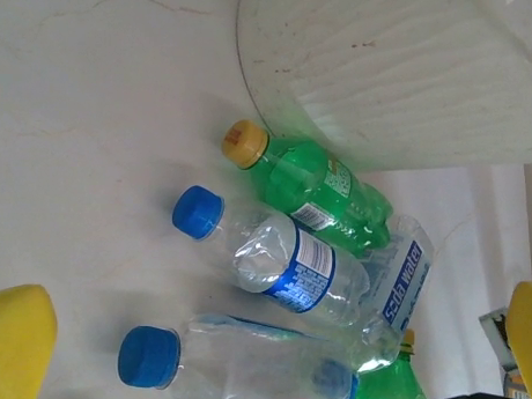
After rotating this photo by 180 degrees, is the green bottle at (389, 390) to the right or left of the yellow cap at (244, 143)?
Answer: Left
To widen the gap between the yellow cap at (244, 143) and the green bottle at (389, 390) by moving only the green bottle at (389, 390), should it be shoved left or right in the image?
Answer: Right
